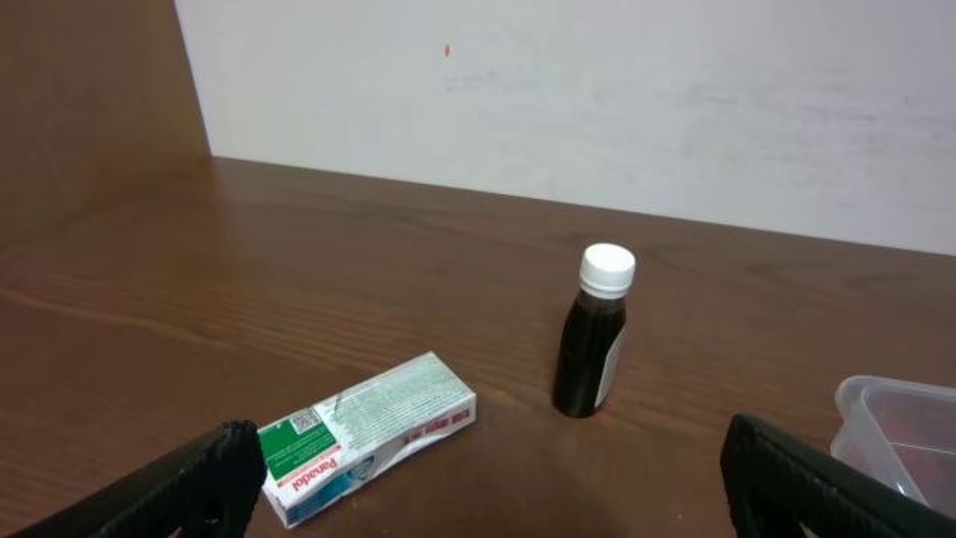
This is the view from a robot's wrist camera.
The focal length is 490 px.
Is the 3 inches opening of the gripper wide enough for the bottle?
Answer:
yes
In the photo, compared with the white cap at x=608, y=259, is the green-and-white Panadol box at x=336, y=443 down or up?
Answer:
down
Find the bottle in the image. Is the container at x=891, y=405 to the right or left of it?
Answer:
right
